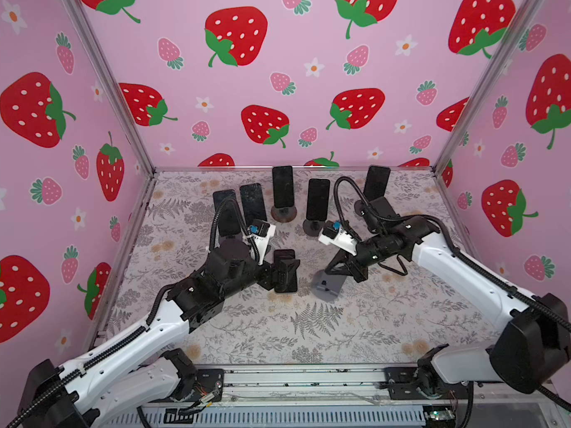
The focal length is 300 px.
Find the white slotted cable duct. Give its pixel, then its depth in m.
(412, 417), 0.717 m
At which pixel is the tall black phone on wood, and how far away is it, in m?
(283, 190), 1.008 m
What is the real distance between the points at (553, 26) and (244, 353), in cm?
116.4
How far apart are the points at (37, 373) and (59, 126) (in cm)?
59.6
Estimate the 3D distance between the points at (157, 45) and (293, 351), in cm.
95.0
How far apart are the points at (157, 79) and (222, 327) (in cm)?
78.7
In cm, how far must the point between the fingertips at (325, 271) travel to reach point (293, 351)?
24.1
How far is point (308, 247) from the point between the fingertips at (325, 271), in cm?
24.2
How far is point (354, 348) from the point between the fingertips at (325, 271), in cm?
24.2
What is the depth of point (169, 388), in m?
0.616
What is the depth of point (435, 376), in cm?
65.4
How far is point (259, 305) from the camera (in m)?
0.887
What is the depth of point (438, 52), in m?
0.918
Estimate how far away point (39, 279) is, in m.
0.696
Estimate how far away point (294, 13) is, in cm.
83.4
